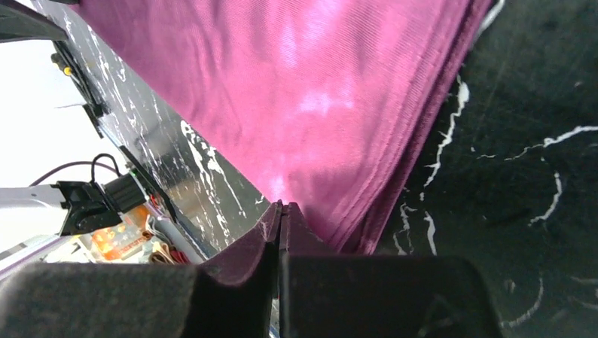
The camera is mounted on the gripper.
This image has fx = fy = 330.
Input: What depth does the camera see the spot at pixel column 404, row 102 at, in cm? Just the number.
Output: 9.2
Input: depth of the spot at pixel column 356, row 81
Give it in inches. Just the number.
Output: 4.0
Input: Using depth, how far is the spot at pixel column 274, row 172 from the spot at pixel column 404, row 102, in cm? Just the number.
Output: 9.0
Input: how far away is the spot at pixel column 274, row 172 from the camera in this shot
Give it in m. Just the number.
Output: 0.169
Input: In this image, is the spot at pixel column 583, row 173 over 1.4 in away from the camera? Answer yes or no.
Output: Yes.
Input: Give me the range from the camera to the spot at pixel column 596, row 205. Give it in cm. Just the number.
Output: 6.9
